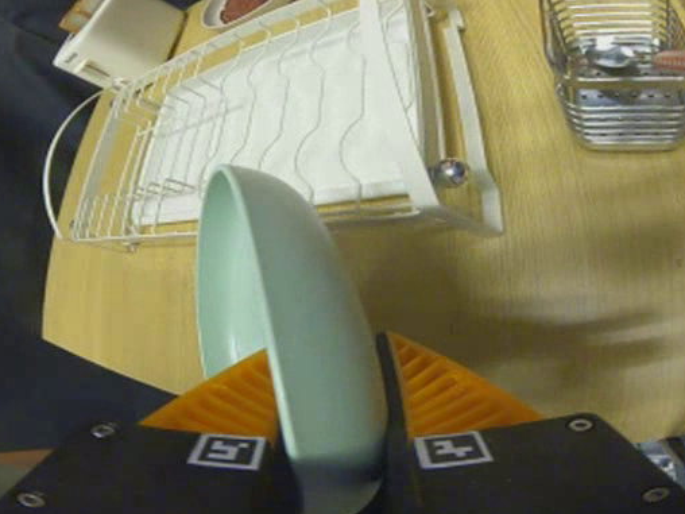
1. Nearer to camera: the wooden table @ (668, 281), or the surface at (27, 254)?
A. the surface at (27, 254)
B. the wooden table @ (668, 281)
B
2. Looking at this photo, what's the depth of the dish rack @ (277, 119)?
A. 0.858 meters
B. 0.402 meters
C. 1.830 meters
B
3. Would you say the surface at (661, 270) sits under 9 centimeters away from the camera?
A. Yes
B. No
B
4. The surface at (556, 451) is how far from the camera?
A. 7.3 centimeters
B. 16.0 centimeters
A
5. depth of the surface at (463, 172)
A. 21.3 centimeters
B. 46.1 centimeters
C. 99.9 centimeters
A
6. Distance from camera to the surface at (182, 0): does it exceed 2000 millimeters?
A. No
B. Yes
A
